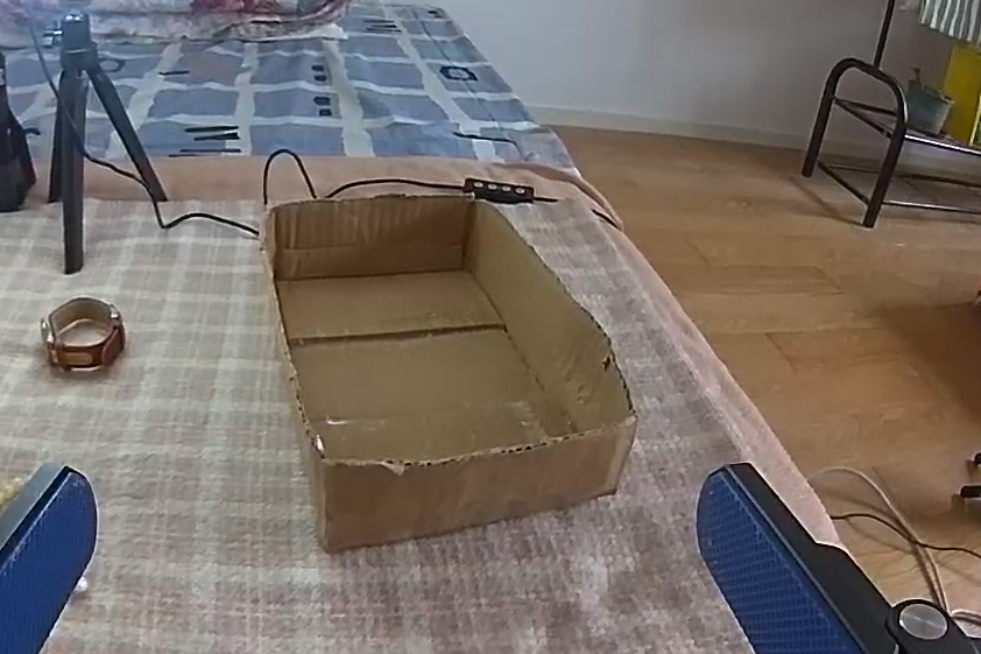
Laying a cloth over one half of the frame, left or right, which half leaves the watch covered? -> Left
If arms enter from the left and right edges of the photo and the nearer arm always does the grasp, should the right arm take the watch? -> No
